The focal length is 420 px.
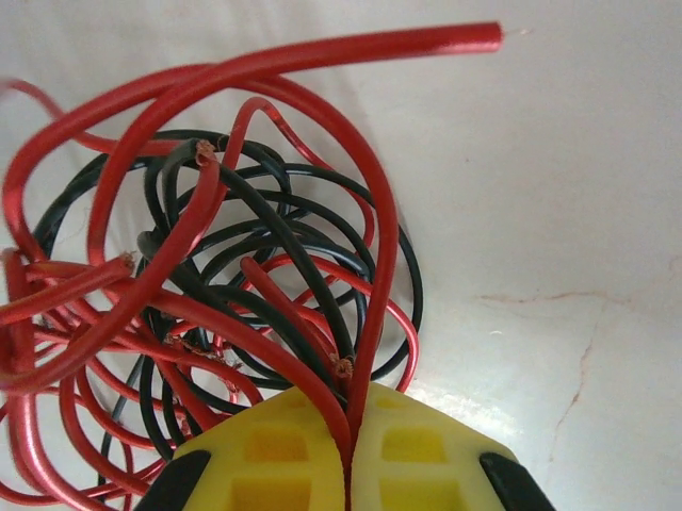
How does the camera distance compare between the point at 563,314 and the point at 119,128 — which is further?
the point at 119,128

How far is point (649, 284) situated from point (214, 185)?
0.419 feet

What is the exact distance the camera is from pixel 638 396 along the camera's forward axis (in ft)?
0.425

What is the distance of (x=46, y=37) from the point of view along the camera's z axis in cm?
16.5

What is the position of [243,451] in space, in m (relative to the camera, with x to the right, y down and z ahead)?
(-0.015, 0.030, 0.064)

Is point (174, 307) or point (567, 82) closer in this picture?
point (174, 307)

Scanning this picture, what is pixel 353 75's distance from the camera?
0.449 ft

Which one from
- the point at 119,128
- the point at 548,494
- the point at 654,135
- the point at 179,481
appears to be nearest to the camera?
the point at 179,481

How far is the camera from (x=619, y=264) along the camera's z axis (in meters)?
0.125

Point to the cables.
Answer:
(212, 287)

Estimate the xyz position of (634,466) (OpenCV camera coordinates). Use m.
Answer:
(0.095, 0.068, 0.133)

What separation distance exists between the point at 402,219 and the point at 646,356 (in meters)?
0.086

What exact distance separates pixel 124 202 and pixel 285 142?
73 millimetres

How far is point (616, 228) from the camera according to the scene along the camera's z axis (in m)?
0.124

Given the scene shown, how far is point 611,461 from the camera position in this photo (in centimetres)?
13.5

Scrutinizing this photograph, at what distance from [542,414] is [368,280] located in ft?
0.241

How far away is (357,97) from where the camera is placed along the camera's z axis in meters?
0.138

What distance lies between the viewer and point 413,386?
0.485 feet
